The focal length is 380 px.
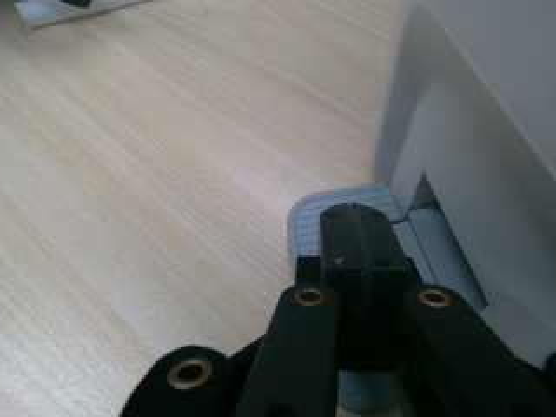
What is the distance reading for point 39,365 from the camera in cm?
10.8

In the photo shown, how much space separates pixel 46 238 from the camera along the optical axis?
5.14 inches

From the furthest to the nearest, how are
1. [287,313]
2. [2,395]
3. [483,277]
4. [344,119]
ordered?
[344,119], [2,395], [483,277], [287,313]

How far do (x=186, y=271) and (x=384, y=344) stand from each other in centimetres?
7.2

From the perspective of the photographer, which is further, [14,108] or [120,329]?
[14,108]

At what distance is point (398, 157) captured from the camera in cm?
11.9

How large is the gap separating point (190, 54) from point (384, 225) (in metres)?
0.150

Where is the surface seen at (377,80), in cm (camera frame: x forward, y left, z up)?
(18.1, -4.9, 6.3)

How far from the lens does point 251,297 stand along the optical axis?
0.118 m

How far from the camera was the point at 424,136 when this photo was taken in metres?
0.099

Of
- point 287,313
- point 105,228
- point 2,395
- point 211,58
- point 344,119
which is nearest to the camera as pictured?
point 287,313

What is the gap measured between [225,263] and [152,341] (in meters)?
0.031

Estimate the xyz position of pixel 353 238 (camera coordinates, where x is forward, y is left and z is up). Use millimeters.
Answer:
(79, -16, -6)

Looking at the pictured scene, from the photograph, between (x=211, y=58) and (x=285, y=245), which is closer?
(x=285, y=245)

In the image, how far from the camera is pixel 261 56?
192mm

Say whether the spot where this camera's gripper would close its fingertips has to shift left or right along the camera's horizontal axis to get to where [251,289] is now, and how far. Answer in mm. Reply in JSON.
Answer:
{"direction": "left", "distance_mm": 27}

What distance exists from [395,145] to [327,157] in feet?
0.127

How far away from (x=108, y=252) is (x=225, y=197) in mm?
42

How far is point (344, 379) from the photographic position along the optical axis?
82 mm

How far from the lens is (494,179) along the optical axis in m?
0.069

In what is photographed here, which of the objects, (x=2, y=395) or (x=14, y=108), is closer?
(x=2, y=395)

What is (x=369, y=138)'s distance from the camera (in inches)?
6.22

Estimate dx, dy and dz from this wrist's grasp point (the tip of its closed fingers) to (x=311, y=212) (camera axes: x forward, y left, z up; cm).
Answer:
(0.6, 0.8, 0.5)

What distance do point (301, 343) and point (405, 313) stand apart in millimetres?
20

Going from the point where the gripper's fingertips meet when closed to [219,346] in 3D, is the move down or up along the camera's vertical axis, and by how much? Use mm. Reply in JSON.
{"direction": "down", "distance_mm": 33}

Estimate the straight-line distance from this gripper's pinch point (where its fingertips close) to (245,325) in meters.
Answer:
0.040

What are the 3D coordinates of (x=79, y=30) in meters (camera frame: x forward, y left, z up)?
(0.202, 0.101, 0.091)
